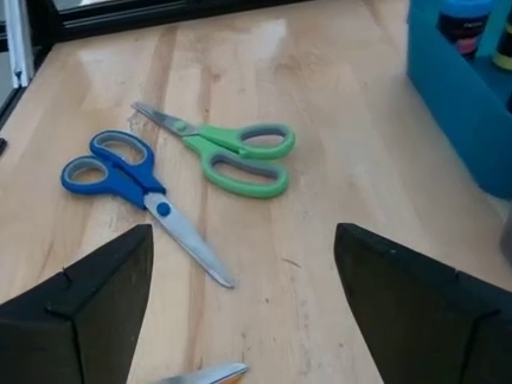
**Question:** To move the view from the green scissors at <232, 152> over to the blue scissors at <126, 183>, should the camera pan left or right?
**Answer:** Left

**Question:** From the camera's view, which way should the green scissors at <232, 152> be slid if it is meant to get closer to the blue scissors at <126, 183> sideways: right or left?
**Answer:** Left

